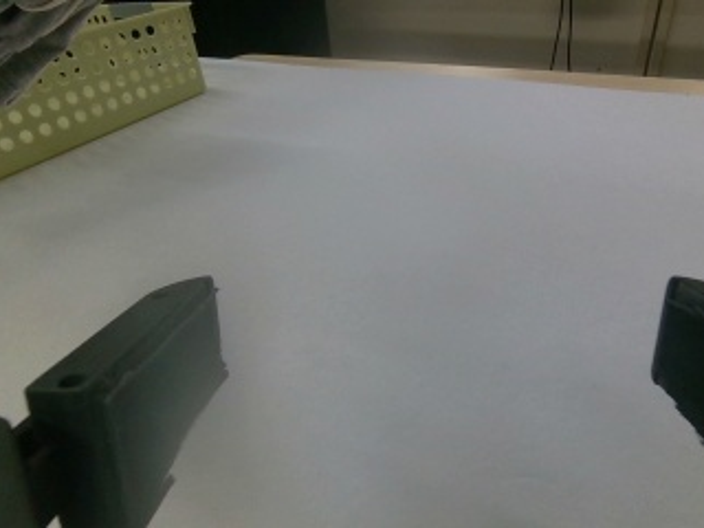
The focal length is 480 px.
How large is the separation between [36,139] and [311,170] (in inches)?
9.25

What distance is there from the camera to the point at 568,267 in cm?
20.5

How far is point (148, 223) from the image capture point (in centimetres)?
29.8

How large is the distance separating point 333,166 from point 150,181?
13.0cm

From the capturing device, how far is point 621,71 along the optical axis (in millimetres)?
1276

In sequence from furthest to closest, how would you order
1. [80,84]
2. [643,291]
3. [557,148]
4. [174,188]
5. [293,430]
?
[80,84]
[174,188]
[557,148]
[643,291]
[293,430]

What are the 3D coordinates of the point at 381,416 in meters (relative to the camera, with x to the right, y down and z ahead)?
(0.010, 0.052, 0.163)

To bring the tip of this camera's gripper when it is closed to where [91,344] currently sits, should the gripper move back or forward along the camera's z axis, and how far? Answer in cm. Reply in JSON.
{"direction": "back", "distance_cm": 3.9}

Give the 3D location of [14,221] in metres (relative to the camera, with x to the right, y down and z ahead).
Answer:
(-0.217, -0.028, 0.327)

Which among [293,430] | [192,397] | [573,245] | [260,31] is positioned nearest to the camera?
[192,397]

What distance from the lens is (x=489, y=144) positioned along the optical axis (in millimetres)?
314

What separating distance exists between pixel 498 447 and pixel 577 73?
44.0cm

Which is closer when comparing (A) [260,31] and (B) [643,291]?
(B) [643,291]

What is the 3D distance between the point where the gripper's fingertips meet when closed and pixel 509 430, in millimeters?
69

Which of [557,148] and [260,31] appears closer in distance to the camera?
[557,148]

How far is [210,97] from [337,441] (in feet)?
1.38

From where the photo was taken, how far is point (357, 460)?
0.15m

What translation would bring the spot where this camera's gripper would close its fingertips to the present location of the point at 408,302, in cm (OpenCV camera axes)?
(0.6, 1.0, 9.4)

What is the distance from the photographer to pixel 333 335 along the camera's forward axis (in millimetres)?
198

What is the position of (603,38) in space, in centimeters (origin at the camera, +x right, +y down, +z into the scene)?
(69.2, -62.1, 125.2)

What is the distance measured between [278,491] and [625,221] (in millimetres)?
198

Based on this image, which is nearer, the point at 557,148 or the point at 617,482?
the point at 617,482

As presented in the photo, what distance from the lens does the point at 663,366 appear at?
8.4 centimetres

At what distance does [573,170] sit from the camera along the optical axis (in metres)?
0.27

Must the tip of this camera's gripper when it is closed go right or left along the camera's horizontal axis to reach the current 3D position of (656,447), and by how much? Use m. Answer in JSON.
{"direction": "right", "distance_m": 0.073}

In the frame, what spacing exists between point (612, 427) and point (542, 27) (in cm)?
143.5

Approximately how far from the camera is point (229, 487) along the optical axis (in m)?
0.15
